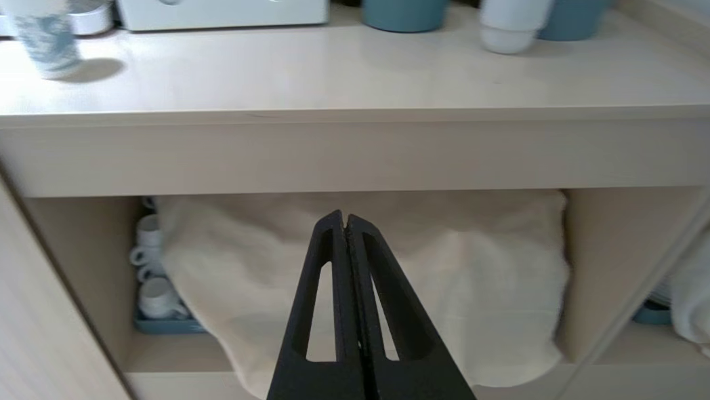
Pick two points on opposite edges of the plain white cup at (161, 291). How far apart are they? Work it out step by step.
Actual size ≈ 7.4 cm
Endpoints: (160, 277), (164, 318)
Apparent size = √((164 − 160)² + (318 − 277)²) = 41 px
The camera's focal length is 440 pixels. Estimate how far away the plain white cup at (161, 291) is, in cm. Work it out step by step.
Distance from the camera = focal length × actual size ÷ apparent size = 440 × 7.4 ÷ 41 = 79.4 cm
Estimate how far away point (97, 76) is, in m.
0.50
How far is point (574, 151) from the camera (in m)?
0.47
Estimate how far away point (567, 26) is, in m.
0.56
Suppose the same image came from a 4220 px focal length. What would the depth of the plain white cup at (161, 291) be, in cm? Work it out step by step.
Distance from the camera = focal length × actual size ÷ apparent size = 4220 × 7.4 ÷ 41 = 761.7 cm
